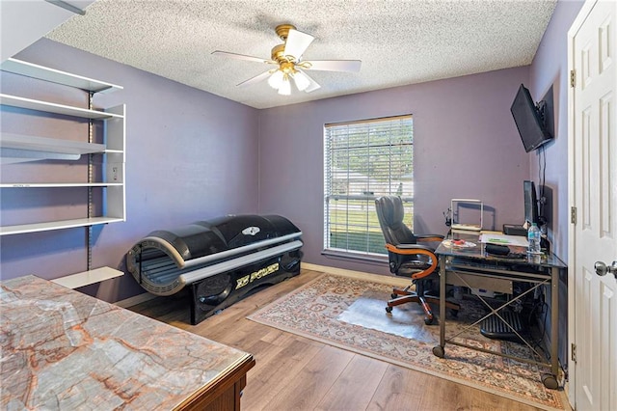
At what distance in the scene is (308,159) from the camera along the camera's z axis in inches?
174

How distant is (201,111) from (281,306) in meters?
2.59

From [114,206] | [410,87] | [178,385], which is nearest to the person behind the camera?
[178,385]

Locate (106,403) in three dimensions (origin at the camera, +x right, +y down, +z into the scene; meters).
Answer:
(-0.39, 0.38, 0.58)

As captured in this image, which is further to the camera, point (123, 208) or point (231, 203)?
point (231, 203)

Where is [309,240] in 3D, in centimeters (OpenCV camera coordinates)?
(2, 52, 446)

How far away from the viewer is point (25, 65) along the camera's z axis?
2.18 m

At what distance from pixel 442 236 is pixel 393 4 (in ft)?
7.36

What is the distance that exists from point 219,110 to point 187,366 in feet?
12.8

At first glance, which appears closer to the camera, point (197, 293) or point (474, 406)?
point (474, 406)

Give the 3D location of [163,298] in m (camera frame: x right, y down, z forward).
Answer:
(-1.59, 1.02, 3.32)

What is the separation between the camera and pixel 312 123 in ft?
14.3

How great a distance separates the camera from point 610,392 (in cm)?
124

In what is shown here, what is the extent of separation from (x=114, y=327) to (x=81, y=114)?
2.51 metres

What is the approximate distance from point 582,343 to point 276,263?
2.80 m

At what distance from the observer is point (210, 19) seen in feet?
7.37

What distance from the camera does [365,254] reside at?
13.3 ft

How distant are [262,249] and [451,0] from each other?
285cm

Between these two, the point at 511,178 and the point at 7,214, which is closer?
the point at 7,214

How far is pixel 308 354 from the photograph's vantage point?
2.26 meters

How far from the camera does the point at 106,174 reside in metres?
2.89

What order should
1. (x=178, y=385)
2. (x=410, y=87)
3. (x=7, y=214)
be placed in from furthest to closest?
(x=410, y=87)
(x=7, y=214)
(x=178, y=385)

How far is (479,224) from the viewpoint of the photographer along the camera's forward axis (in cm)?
334
